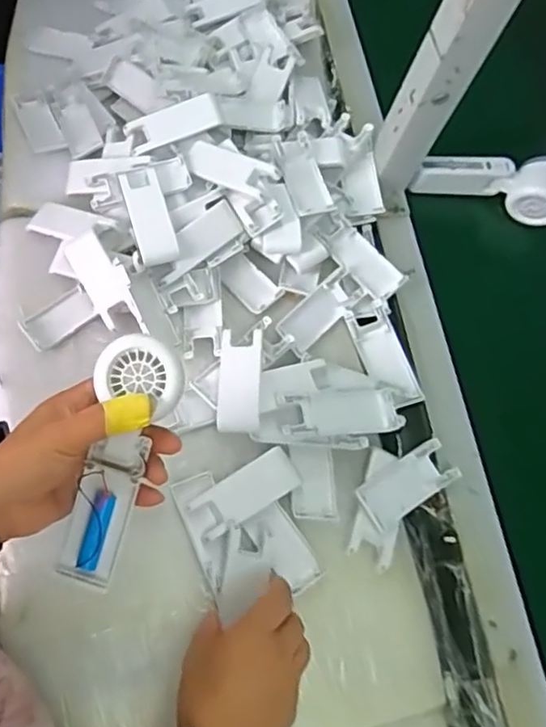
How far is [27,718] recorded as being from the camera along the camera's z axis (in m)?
0.41

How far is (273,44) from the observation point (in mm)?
714

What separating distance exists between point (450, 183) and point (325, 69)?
20.8cm

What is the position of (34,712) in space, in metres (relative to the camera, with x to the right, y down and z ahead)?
(-0.165, 0.237, 0.416)

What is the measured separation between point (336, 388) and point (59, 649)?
0.33m

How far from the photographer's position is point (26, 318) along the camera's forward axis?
57.5 cm

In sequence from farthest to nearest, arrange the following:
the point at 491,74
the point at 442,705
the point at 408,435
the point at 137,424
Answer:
the point at 491,74 → the point at 408,435 → the point at 442,705 → the point at 137,424

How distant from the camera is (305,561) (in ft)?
1.79

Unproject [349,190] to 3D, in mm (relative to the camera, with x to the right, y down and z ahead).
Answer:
(78, -191, 683)

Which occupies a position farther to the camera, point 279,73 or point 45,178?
point 279,73

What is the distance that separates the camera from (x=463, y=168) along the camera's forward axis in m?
0.71

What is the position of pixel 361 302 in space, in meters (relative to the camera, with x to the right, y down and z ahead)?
(0.083, -0.065, 0.649)

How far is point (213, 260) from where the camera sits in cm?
61.3

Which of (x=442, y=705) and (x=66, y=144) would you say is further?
(x=66, y=144)

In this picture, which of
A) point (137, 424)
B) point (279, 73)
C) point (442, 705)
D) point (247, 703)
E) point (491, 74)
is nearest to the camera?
point (137, 424)

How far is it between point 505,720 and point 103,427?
408 millimetres

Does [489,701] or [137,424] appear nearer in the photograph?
[137,424]

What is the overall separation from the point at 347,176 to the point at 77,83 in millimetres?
331

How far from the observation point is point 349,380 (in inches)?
24.35

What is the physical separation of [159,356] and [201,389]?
200mm

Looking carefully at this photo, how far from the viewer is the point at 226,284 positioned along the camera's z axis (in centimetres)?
64.1

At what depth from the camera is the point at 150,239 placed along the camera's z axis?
59.0cm

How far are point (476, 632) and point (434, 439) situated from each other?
0.521 feet
